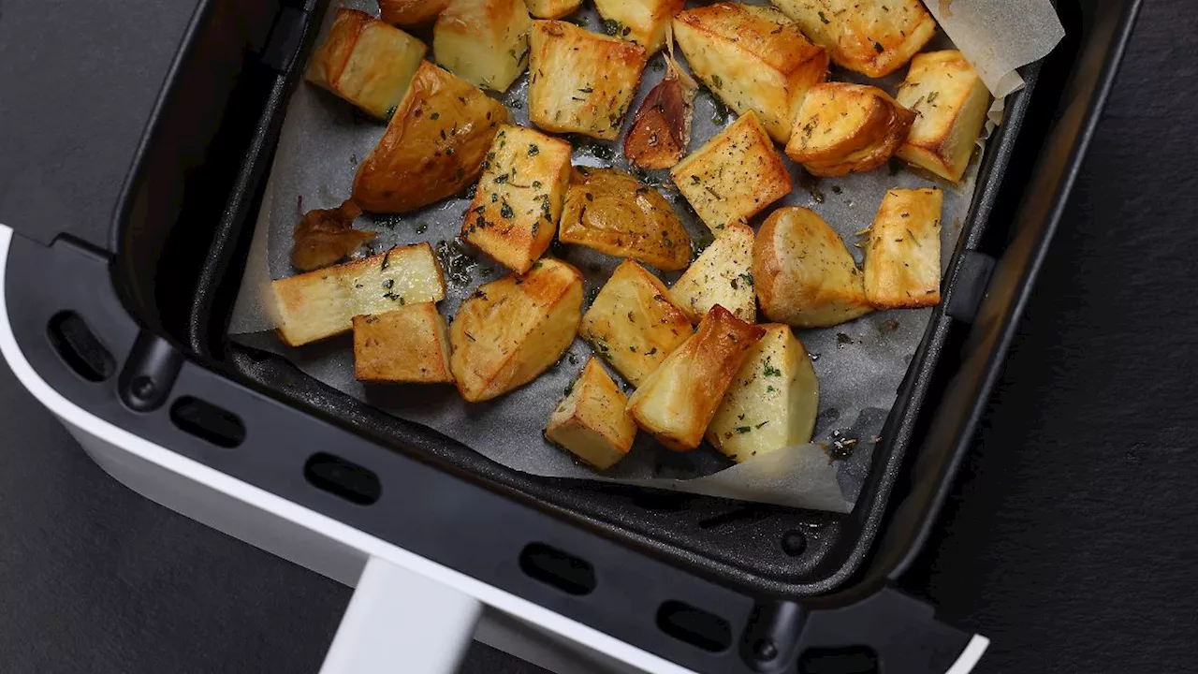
### wondering how long the roasted potato at pixel [355, 291] is
[metres] Number only.
0.057

### Measure the width of the white handle at pixel [401, 625] from the image. [metres] Number only.
0.039

### I'm about to grab the ventilation slot at pixel [557, 568]. How wide is it? [metres] Number only.
0.010

### length the ventilation slot at pixel [557, 568] please
[metres] Number only.
0.022

